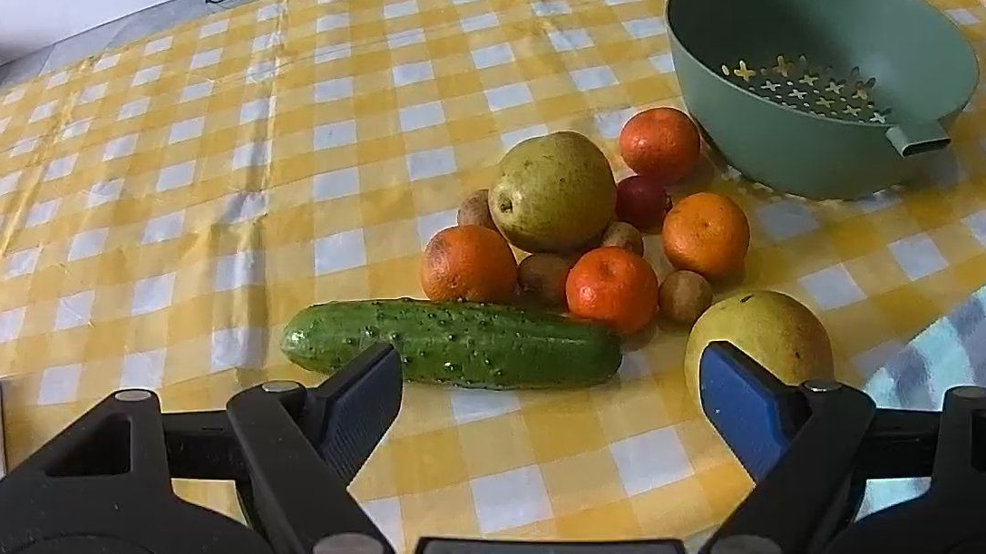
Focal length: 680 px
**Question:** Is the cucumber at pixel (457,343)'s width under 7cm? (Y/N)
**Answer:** Y

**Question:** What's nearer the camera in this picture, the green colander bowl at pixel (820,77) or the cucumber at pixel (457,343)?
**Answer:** The cucumber

